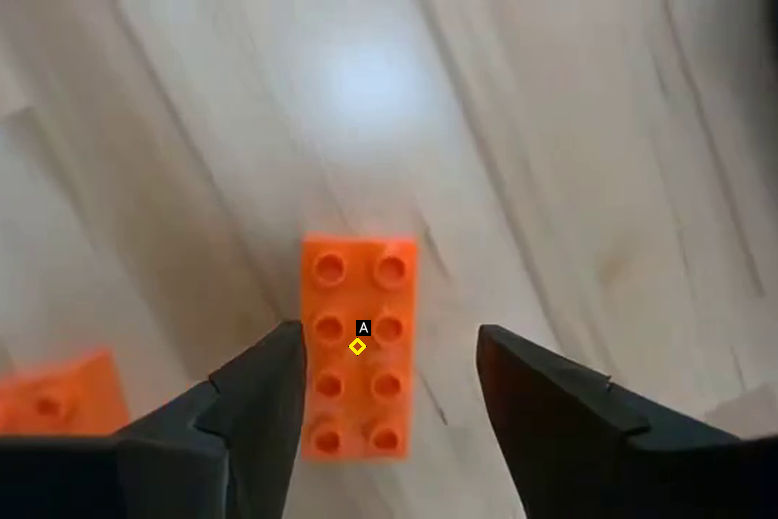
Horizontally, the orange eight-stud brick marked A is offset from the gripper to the left.
